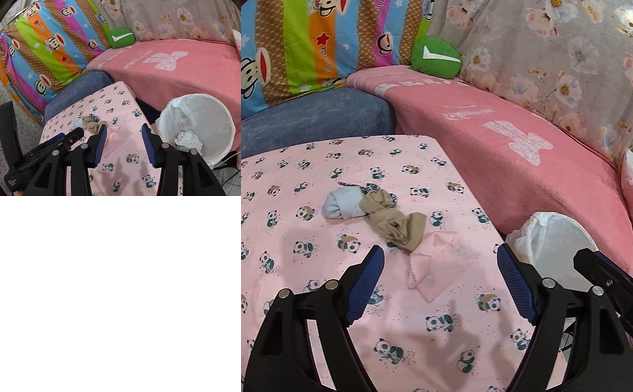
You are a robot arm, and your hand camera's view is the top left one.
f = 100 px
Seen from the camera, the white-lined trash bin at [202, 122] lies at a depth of 29.4 cm.
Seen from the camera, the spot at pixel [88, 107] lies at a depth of 48.3 cm.
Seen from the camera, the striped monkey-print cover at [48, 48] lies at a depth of 70.5 cm.
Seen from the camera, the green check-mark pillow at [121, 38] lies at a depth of 108.6 cm.
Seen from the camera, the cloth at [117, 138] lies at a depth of 28.9 cm.
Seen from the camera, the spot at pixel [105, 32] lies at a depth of 109.3 cm.
